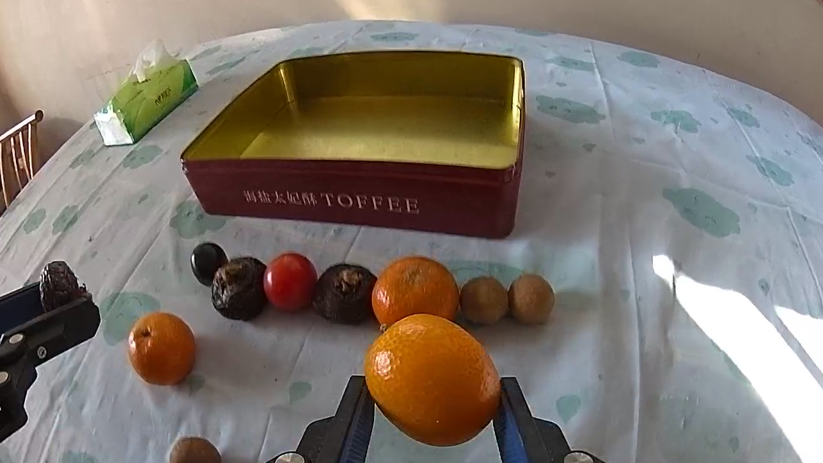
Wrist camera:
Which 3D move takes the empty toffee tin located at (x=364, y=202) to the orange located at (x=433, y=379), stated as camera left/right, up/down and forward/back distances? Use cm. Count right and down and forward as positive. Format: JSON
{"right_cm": 4.0, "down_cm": 7.3, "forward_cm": -13.0}
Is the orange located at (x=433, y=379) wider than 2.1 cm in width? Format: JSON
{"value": true}
